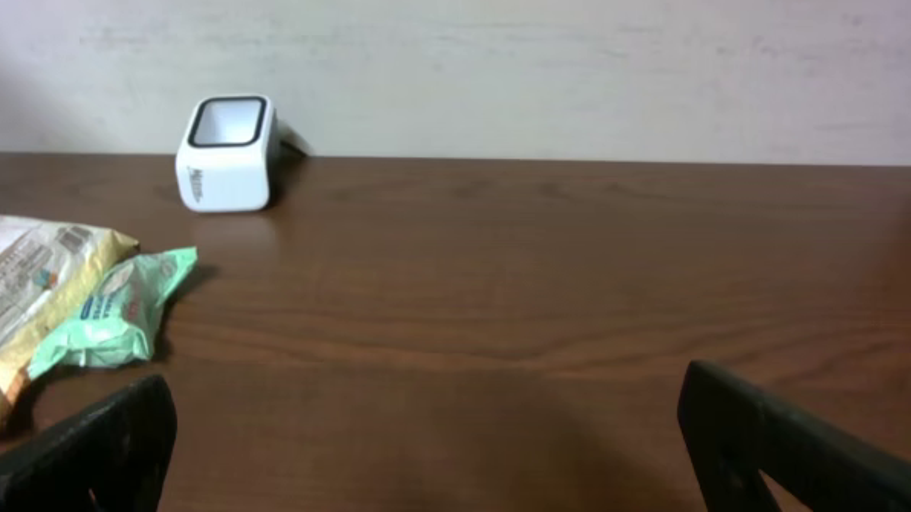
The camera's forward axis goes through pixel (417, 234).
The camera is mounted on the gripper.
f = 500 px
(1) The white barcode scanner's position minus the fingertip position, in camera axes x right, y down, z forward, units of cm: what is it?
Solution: (-18.1, -12.1, 38.5)
